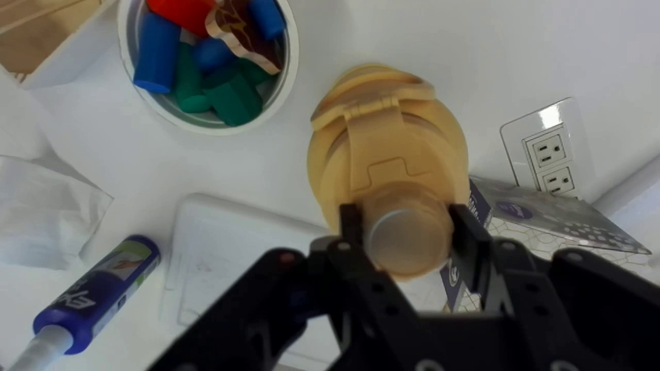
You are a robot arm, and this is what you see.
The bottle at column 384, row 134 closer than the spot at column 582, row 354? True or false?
False

